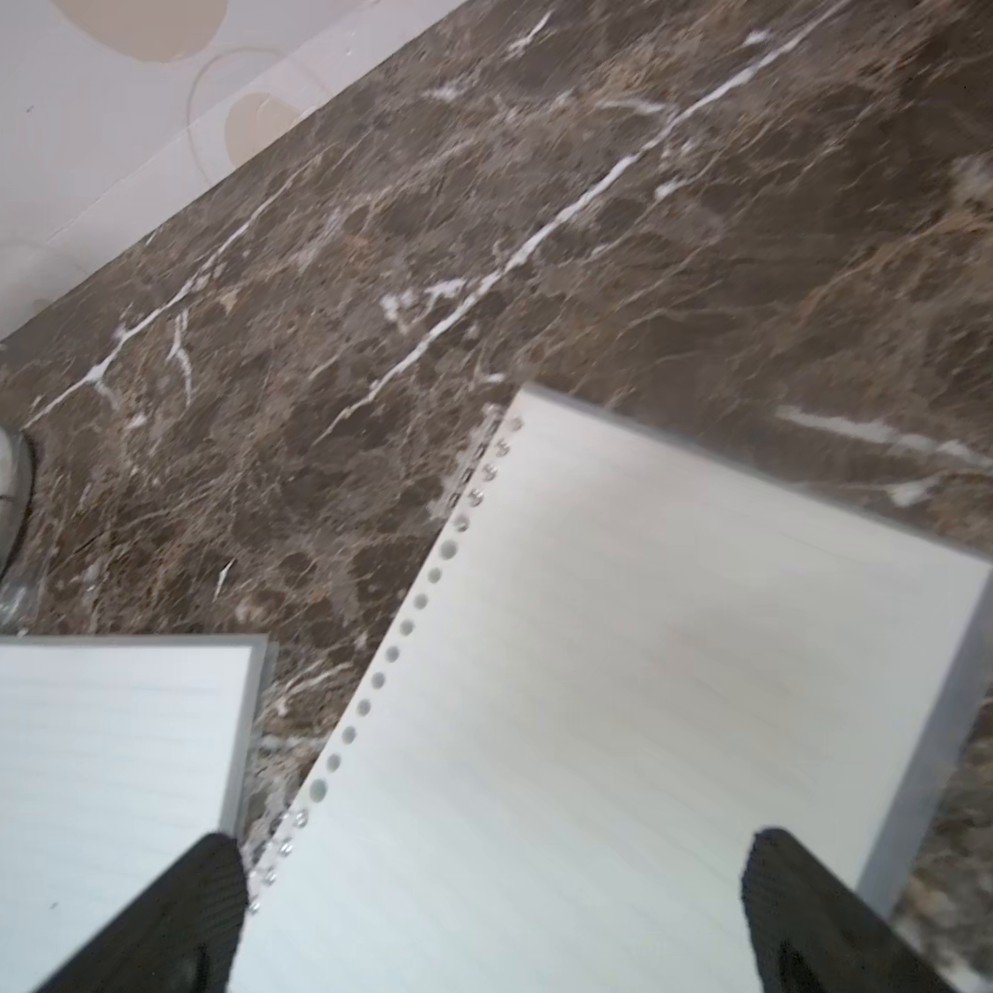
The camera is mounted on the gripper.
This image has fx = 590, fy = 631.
### Would the large notebook at (682,658) need a longer hook than the smaller notebook at (95,764) to pull it in to the camera?
Options: no | yes
no

### Does the right half of the photo contain less or more of the smaller notebook at (95,764) than the left half?
Options: less | more
less

### If the large notebook at (682,658) were nudged slightly leftward in the image, would it get farther sideways from the smaller notebook at (95,764)?
Options: no | yes
no

### Turning the picture 90 degrees clockwise into portrait, which half would hold the large notebook at (682,658), the bottom or top?
Options: top | bottom
bottom

